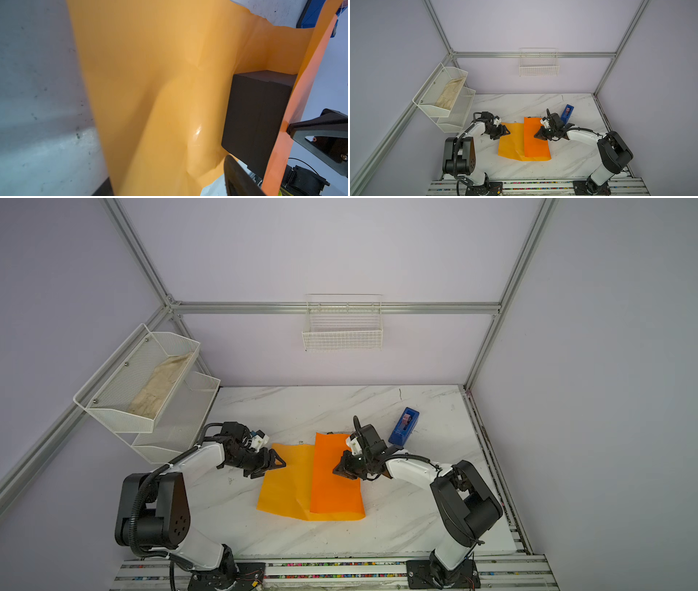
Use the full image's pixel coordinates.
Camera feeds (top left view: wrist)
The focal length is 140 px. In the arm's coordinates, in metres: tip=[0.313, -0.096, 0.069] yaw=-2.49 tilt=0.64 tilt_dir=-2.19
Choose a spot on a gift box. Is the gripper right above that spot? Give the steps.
Gift box: pixel (256, 113)
Spot straight below the gripper: (149, 128)
Error right in the picture ≈ 0.142 m
Error up in the picture ≈ -0.012 m, ignoring height (the point only appears above the landing spot because of the viewpoint)
Picture right, in the arm's axes = (cos(yaw), sin(yaw)) = (cos(-2.49), sin(-2.49)) = (-0.795, -0.606)
Picture up, in the arm's axes = (-sin(yaw), cos(yaw)) = (0.606, -0.795)
Move = error right × picture right + error up × picture up = 0.142 × (-0.795, -0.606) + (-0.012) × (0.606, -0.795) = (-0.120, -0.077) m
Goal = tip + move = (0.313, -0.096) + (-0.120, -0.077) = (0.193, -0.173) m
Distance to move = √((-0.120)² + (-0.077)²) = 0.143 m
Lined up (within 0.02 m)? 0.143 ≥ 0.02, so no
